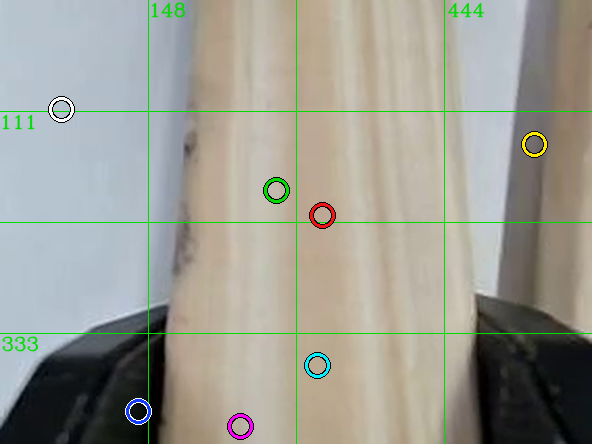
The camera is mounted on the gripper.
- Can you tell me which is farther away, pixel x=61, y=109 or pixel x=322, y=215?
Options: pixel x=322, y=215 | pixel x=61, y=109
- pixel x=61, y=109
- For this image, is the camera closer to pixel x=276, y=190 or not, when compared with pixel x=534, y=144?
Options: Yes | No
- Yes
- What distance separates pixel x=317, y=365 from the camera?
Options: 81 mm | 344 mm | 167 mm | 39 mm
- 81 mm
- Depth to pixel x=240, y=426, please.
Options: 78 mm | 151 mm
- 78 mm
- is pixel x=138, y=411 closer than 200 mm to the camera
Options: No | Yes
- Yes
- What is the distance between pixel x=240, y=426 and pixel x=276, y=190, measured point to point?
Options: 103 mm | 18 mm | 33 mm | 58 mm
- 33 mm
